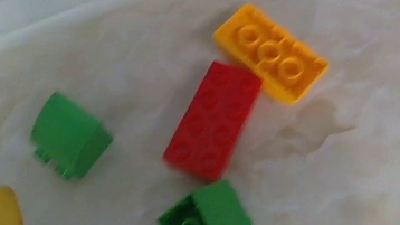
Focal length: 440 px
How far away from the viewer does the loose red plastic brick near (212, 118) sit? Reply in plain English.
The camera is separated from the loose red plastic brick near (212, 118) by 240 mm.
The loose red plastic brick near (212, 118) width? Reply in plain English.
For the loose red plastic brick near (212, 118), the width is 32 mm.
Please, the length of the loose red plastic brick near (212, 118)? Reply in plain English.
Taking its longest dimension, the loose red plastic brick near (212, 118) measures about 65 mm.
